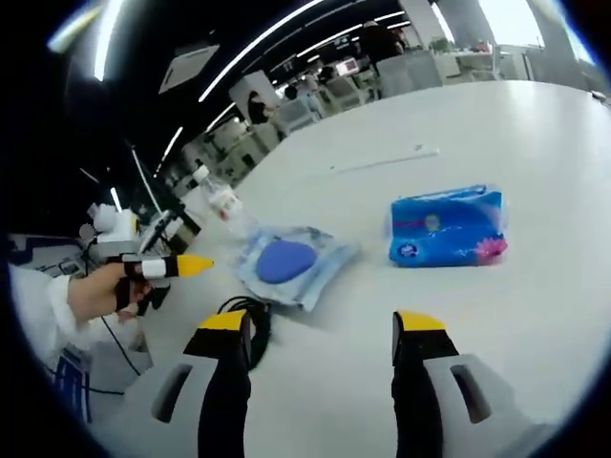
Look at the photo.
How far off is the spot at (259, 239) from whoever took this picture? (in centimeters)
Roughly 35.0 cm.
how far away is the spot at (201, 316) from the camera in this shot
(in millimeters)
Roughly 299 mm.
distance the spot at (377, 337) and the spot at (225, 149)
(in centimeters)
Approximately 551.9 cm.
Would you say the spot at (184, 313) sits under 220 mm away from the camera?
No
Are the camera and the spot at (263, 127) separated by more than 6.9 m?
No
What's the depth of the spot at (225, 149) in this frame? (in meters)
Roughly 4.670 m.
